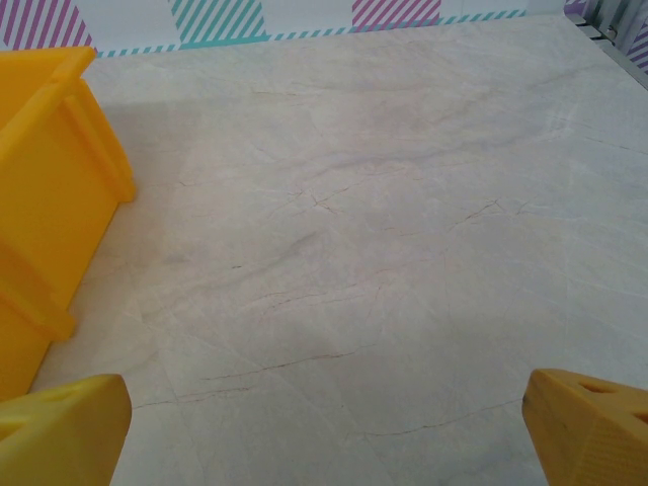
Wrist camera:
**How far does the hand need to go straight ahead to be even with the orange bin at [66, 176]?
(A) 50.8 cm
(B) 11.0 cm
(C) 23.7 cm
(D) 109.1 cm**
B

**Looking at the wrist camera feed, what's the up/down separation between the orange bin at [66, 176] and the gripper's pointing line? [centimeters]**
2.0 cm up

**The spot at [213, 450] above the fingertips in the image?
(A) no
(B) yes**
A

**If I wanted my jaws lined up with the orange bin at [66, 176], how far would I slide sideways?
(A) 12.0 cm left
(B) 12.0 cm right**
A

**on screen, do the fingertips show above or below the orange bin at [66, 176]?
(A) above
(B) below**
B

